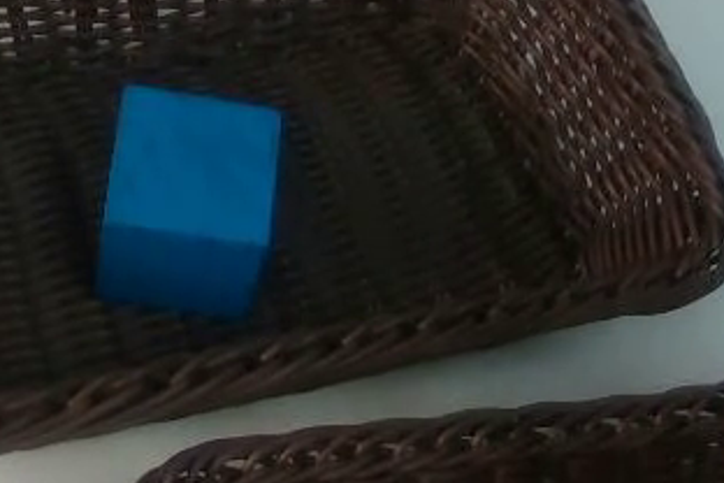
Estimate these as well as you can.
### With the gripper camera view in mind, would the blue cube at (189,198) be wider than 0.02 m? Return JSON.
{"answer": true}

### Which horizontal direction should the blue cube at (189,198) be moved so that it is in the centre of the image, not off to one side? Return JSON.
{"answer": "right"}

